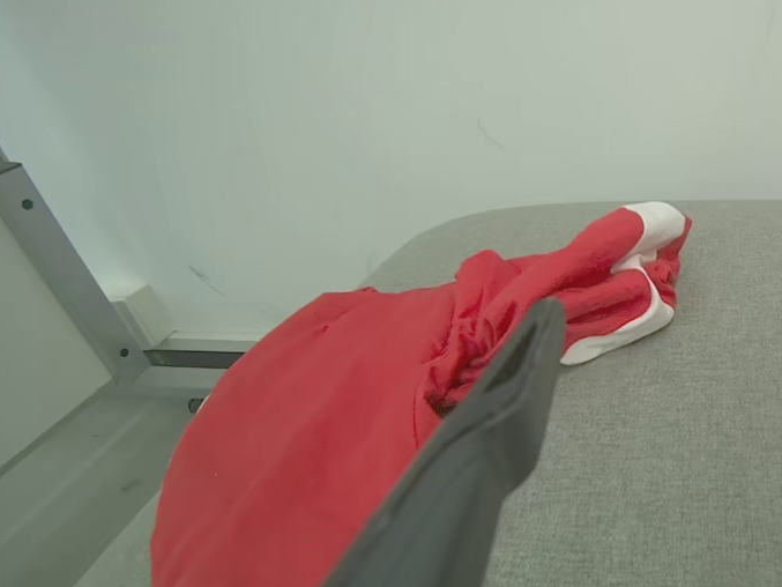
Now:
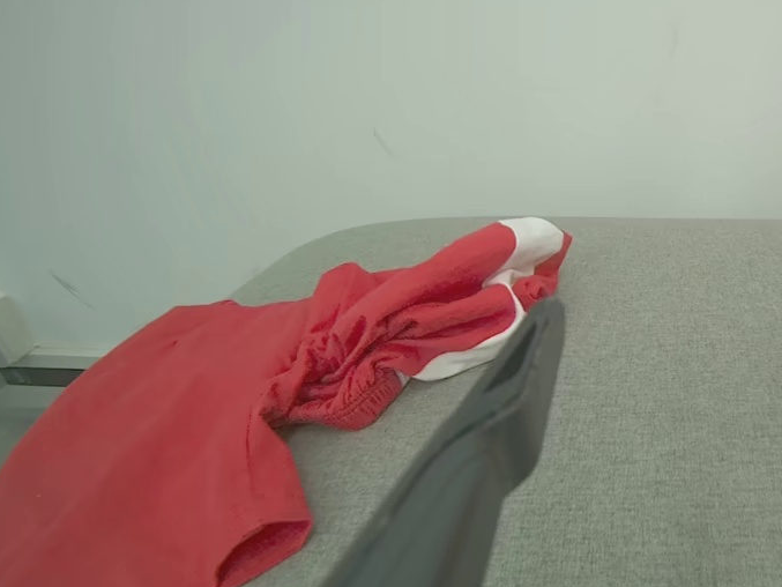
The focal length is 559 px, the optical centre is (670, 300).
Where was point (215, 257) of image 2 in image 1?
[331, 246]
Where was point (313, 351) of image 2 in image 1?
[464, 336]
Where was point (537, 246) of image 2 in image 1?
[661, 231]
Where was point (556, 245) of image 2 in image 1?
[678, 229]
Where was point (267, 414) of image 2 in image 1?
[429, 397]
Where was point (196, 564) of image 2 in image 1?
hidden
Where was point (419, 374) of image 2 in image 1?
[561, 359]
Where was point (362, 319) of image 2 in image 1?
[513, 305]
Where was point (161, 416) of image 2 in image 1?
[327, 398]
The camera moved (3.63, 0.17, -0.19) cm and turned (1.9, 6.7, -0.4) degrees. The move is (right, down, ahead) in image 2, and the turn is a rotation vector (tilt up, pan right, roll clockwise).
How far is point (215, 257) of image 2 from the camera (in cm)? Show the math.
In image 1: (331, 246)
Lens distortion: too large to triangulate
Estimated depth ≈ 67.3 cm
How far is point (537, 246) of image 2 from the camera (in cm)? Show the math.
In image 1: (661, 231)
Lens distortion: small
Corrected for the turn = (661, 231) rotated by (-1.9, -6.7, 0.4) degrees = (596, 249)
Parallax in x = 596 - 537 = 59 px
Pixels from centre = 596 - 670 = -74 px
Depth = (focal length * move right - pixels from centre * move ahead) / parallax = (559 * 3.63 - (-74) * (-0.19)) / 59 = (2029.17 - 14.06) / 59 = 2015.11 / 59 = 34.2 cm
